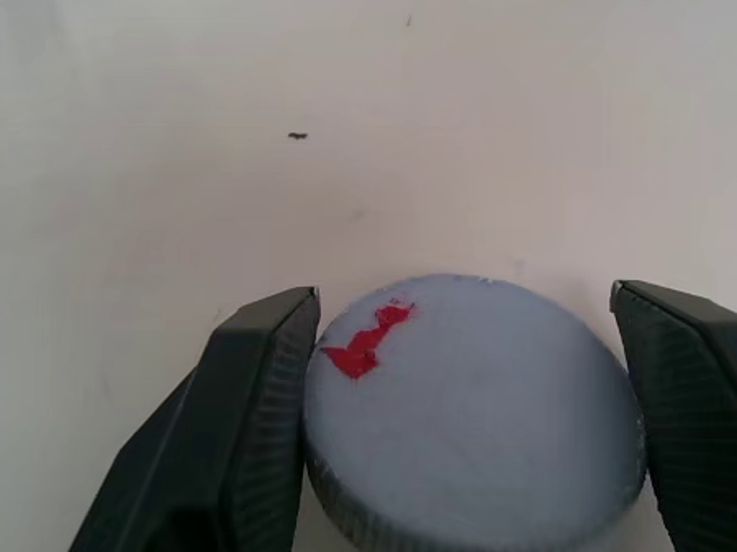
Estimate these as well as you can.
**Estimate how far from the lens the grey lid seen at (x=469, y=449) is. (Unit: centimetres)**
7.8

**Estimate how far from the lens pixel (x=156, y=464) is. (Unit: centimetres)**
6.2

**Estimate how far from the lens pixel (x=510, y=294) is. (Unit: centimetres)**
9.8

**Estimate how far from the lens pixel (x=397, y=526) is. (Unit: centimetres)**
7.1

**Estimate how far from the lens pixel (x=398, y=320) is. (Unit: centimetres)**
9.4

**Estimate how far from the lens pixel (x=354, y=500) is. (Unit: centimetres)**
7.4

